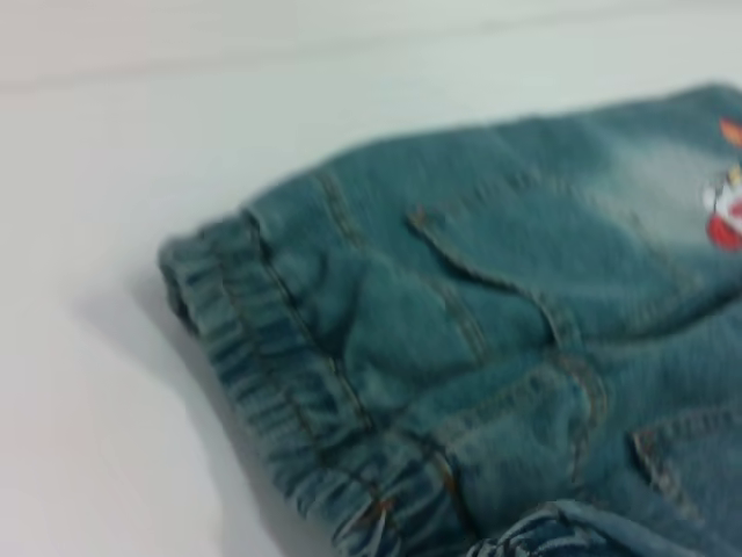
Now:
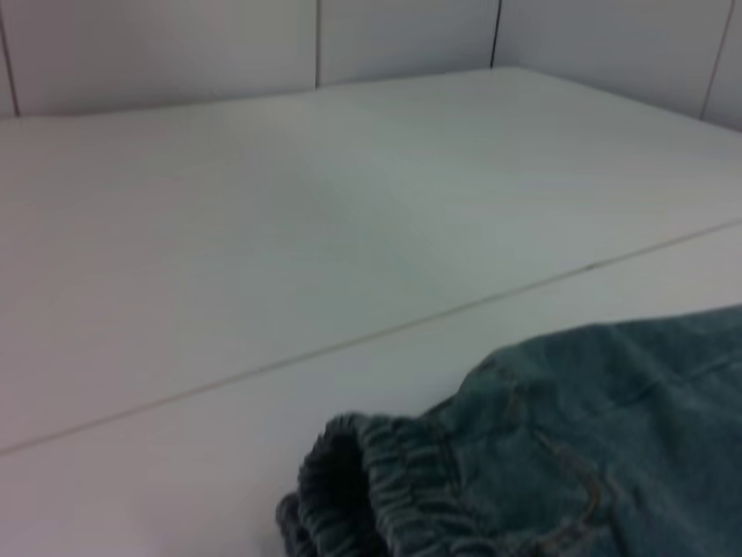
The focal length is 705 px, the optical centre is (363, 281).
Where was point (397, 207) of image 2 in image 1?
out of view
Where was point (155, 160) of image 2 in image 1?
out of view
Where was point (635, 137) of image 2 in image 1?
out of view
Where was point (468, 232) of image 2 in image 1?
out of view
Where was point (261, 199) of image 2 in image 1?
out of view
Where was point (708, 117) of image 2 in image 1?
out of view
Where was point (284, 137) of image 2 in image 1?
out of view
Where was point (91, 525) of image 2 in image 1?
out of view
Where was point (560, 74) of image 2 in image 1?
out of view
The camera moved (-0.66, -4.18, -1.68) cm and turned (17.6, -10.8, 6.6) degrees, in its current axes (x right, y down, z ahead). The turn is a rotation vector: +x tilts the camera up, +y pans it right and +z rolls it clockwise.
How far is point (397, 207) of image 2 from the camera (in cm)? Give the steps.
Same point in image 1: out of view, so can't triangulate
Depth by eye: about 65.9 cm
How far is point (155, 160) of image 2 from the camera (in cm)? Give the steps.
Same point in image 1: out of view, so can't triangulate
Depth by eye: about 73.4 cm
